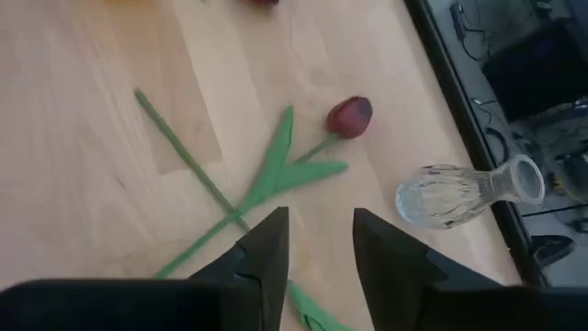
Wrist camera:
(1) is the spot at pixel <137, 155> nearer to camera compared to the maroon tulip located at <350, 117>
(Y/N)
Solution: Y
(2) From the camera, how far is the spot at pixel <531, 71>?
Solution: 199.4 centimeters
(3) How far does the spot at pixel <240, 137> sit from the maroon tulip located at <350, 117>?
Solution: 9.7 centimeters
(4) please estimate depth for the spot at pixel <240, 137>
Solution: 24.1 centimeters
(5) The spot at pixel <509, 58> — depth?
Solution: 208.8 centimeters
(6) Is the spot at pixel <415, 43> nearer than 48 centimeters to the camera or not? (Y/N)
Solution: Y
